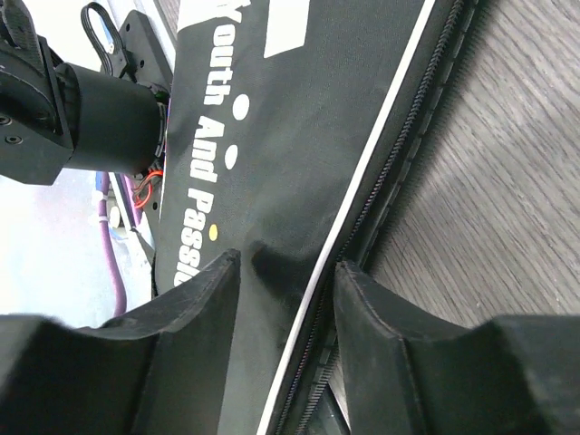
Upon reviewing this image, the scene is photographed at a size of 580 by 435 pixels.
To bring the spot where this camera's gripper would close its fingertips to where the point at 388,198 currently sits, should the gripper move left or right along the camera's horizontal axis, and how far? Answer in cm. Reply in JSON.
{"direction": "right", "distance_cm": 4.1}

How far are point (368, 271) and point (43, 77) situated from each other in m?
0.175

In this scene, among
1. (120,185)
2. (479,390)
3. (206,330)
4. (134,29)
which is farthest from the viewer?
(120,185)

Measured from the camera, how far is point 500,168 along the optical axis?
12.9 cm

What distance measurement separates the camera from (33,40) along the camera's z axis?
16.2 centimetres

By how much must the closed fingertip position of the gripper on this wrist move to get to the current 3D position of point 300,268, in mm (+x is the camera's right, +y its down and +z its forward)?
(6, 3, -8)

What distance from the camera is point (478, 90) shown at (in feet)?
0.438

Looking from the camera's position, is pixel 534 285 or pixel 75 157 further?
pixel 75 157

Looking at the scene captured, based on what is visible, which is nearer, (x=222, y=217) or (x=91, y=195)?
(x=222, y=217)

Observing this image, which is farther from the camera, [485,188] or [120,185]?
[120,185]

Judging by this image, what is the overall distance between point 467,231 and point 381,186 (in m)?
0.038

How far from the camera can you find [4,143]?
0.164 meters

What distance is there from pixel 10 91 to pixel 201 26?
9.4 cm

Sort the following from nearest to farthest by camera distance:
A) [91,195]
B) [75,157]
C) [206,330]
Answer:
[206,330] → [75,157] → [91,195]

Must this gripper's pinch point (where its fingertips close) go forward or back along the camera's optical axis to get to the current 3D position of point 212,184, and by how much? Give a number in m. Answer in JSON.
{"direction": "forward", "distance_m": 0.032}

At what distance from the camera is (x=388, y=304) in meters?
0.089

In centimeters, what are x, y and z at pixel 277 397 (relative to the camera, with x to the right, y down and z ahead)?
(-0.6, 7.6, 15.0)

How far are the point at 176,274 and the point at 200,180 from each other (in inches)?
2.19

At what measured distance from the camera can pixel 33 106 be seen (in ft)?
0.537

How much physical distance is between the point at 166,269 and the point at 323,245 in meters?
0.113

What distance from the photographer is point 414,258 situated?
0.489 feet

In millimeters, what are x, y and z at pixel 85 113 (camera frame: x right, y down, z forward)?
(-113, -57, 193)

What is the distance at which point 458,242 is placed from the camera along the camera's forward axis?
5.45 inches

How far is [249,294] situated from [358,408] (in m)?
0.083

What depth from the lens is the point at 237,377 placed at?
0.552 ft

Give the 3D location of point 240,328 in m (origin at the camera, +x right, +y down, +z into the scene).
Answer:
(-0.024, 0.052, 0.166)

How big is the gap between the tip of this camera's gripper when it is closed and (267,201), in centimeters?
2.7
